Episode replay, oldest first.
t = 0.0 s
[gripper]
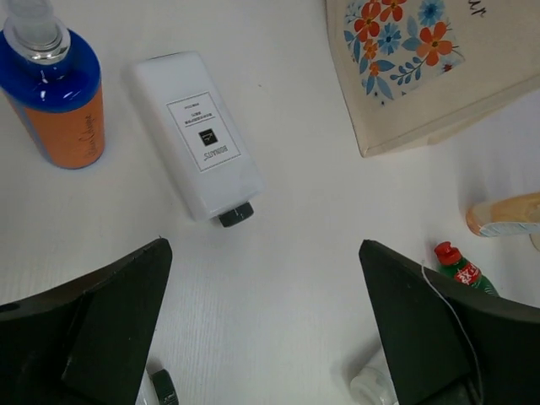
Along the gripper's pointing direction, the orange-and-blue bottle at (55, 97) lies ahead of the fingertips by 83 millimetres.
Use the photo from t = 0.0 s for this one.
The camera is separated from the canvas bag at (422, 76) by 371 millimetres.
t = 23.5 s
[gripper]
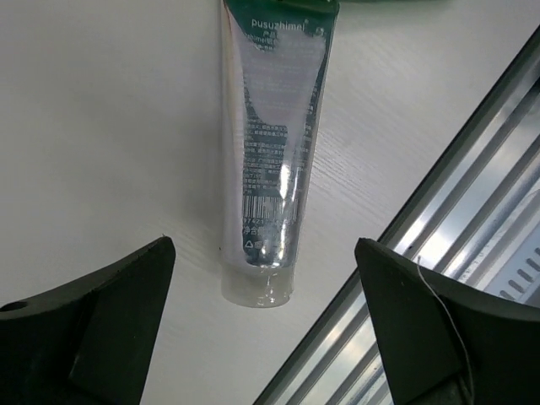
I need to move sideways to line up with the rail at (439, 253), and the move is 134 millimetres right.
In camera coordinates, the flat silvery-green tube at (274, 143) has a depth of 200 millimetres.
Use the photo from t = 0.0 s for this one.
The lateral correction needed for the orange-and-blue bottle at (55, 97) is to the left.
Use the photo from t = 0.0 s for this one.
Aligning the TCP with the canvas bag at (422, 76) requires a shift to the right.
